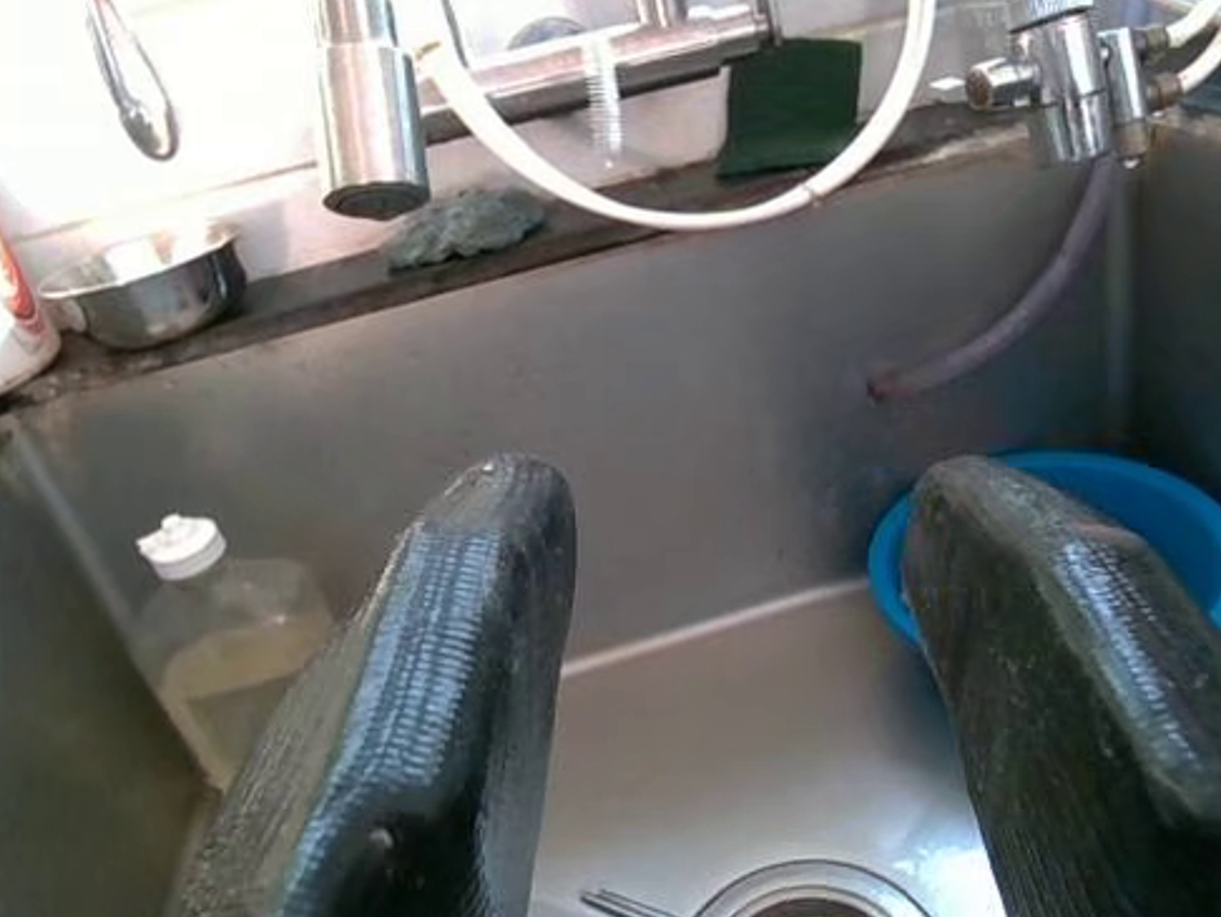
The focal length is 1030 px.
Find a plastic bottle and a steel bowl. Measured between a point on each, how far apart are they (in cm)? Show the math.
Plastic bottle: at (232, 626), depth ~ 43.7 cm
Steel bowl: at (149, 290), depth ~ 43.5 cm
Offset in the image plane ~ 14.7 cm
Depth offset = 43.7 - 43.5 = 0.2 cm
Distance = sqrt(offset in the image plane**2 + depth offset**2) = sqrt(14.7**2 + 0.2**2) = 14.7 cm
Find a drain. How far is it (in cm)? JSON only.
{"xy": [825, 915], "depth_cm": 41.0}
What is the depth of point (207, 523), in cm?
43.8
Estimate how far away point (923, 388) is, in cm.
51.8
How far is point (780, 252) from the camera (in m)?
0.472
